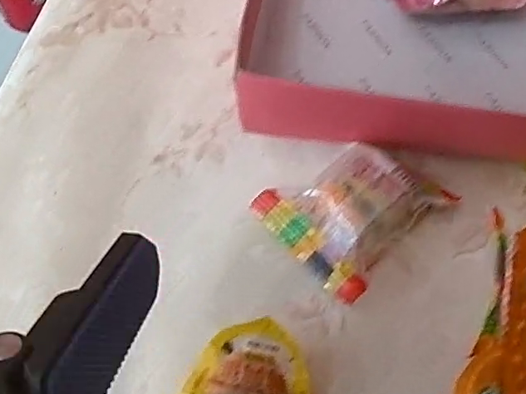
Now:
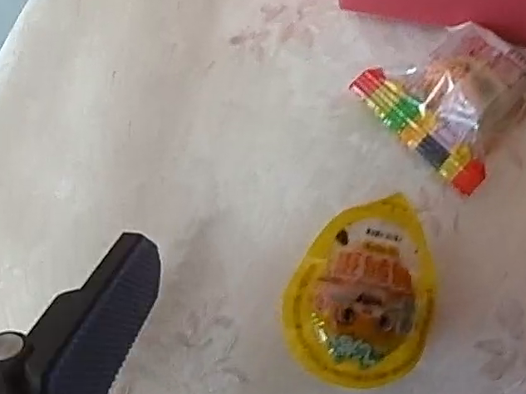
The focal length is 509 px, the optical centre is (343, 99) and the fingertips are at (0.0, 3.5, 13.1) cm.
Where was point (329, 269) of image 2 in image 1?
[216, 373]
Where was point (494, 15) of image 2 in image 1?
[385, 133]
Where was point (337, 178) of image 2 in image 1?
[237, 288]
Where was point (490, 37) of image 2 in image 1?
[376, 157]
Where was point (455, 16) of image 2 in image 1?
[348, 135]
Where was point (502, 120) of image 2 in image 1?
[389, 232]
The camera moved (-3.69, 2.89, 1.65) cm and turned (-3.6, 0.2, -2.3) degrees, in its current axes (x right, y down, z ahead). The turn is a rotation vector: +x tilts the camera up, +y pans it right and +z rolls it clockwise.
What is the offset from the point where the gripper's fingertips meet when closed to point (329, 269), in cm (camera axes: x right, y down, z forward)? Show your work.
Match in image 1: (216, 373)
Lens distortion: too large to triangulate
Estimated depth ≈ 11.6 cm
Right of the camera = (x - centre x) × depth / focal length = (329 - 343) × 11.6 / 509 = -0.3 cm
Down from the camera = (y - centre y) × depth / focal length = (269 - 99) × 11.6 / 509 = 3.9 cm
Offset = (right, down, depth) - fingertips = (-0.3, 3.9, 11.6) - (0.0, 3.5, 13.1) = (-0.3, 0.4, -1.5) cm
Between the fingers? yes
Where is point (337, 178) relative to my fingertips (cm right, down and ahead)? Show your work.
Match in image 1: (237, 288)
Lens distortion: too large to triangulate
Estimated depth ≈ 14.8 cm
Right of the camera = (x - centre x) × depth / focal length = (337 - 343) × 14.8 / 509 = -0.2 cm
Down from the camera = (y - centre y) × depth / focal length = (178 - 99) × 14.8 / 509 = 2.3 cm
Offset = (right, down, depth) - fingertips = (-0.2, 2.3, 14.8) - (0.0, 3.5, 13.1) = (-0.2, -1.2, 1.7) cm
Between the fingers? no
